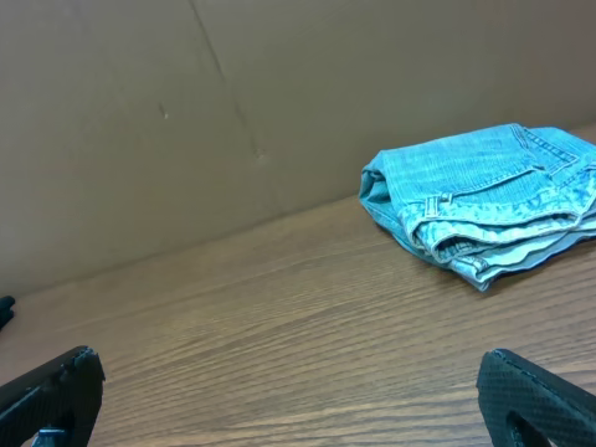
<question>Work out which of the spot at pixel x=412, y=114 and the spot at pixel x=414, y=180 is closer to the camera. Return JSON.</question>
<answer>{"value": "spot at pixel x=414, y=180"}</answer>
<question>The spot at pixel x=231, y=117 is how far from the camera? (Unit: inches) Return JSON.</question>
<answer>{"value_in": 22.4}</answer>
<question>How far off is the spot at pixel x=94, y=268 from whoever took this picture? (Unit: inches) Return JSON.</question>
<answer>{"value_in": 28.8}</answer>
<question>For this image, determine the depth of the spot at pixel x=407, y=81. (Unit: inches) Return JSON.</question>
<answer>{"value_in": 21.2}</answer>
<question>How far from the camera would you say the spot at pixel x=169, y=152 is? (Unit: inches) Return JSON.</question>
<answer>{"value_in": 23.6}</answer>
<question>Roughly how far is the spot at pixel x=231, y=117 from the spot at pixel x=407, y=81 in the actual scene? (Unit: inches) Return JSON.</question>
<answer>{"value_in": 9.7}</answer>
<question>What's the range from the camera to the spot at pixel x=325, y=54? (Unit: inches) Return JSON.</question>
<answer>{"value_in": 20.5}</answer>
